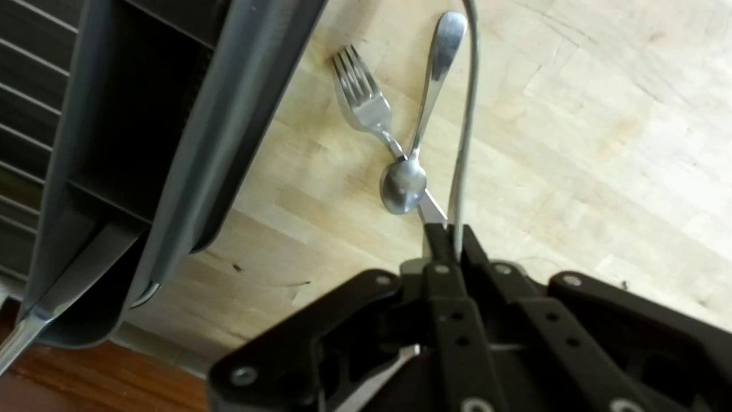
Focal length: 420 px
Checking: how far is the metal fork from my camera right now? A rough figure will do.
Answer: 321 mm
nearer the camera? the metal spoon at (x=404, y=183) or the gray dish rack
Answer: the gray dish rack
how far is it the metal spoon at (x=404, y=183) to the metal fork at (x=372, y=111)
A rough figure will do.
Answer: 67 mm
